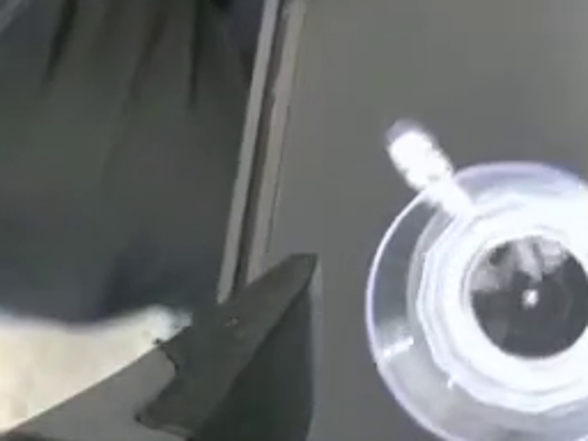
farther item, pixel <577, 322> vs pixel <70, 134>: pixel <70, 134>
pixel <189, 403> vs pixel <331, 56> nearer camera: pixel <189, 403>
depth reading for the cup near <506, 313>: 10 inches
